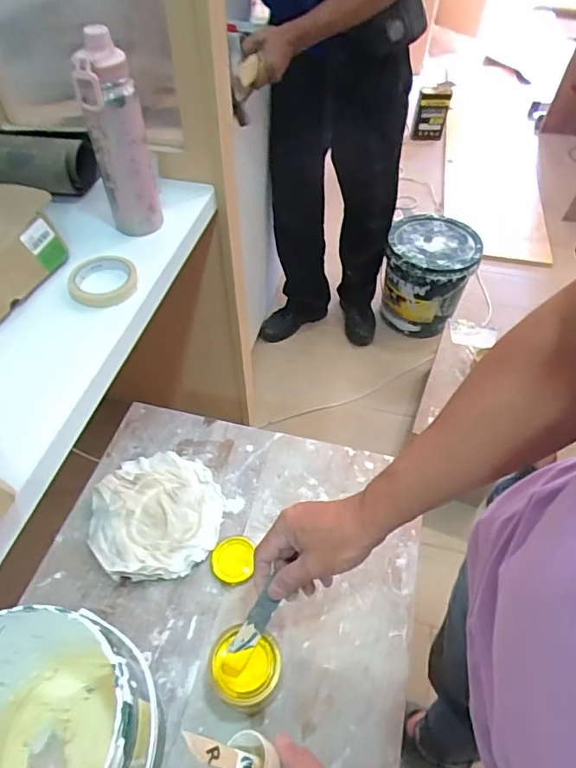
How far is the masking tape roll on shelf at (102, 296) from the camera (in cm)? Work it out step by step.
Endpoints: (67, 282), (137, 282)
Physical span: about 10.3 cm
Span in the image = 137 - 67 = 70 px
Focal length: about 490 px
Depth = focal length * physical span / span in the image = 490 * 10.3 / 70 = 72.1 cm
